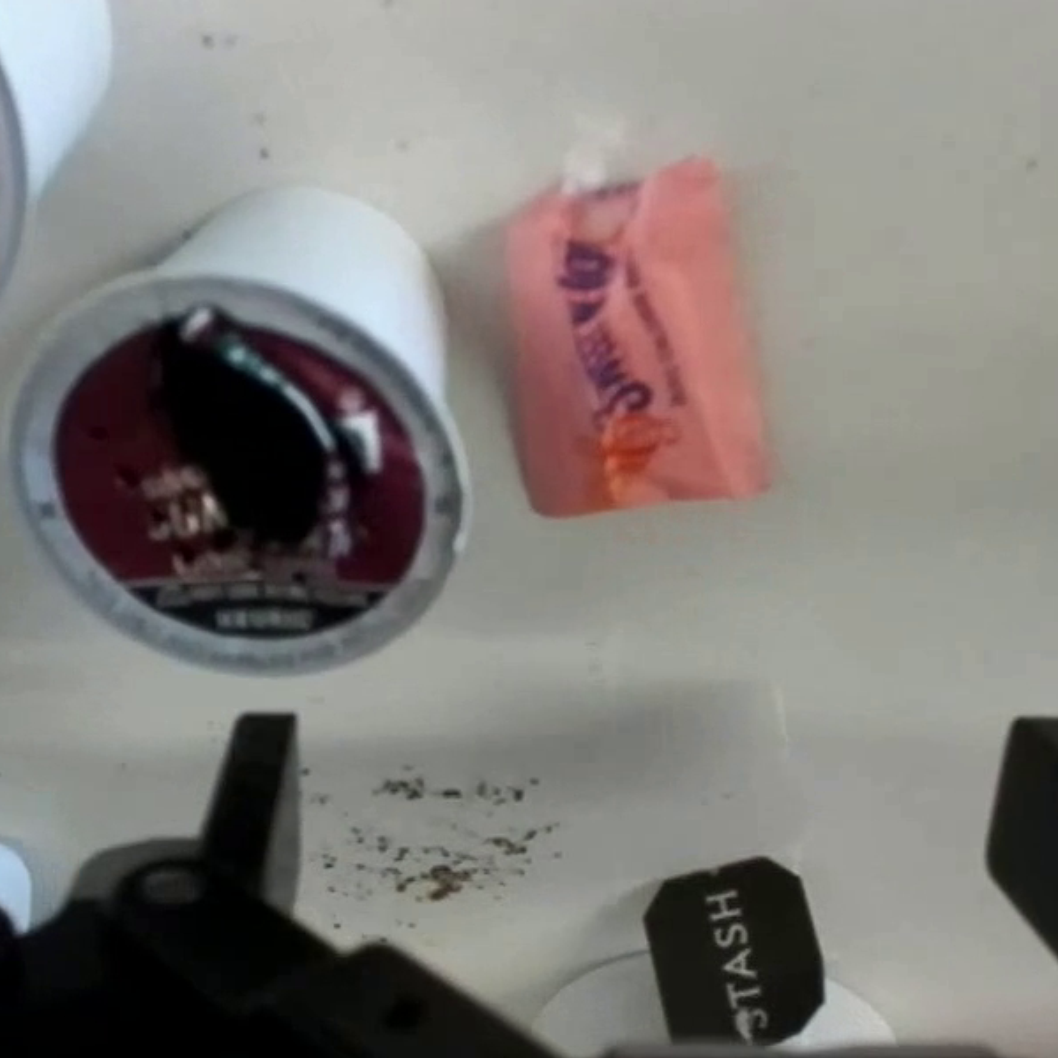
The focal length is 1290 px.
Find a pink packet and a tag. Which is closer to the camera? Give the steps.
Pink packet: at (638, 373), depth ≈ 16.4 cm
Tag: at (732, 924), depth ≈ 22.0 cm
Comparison: 16.4 < 22.0
Closer: pink packet
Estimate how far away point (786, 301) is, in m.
0.163
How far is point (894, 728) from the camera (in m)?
0.202
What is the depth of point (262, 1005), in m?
0.092
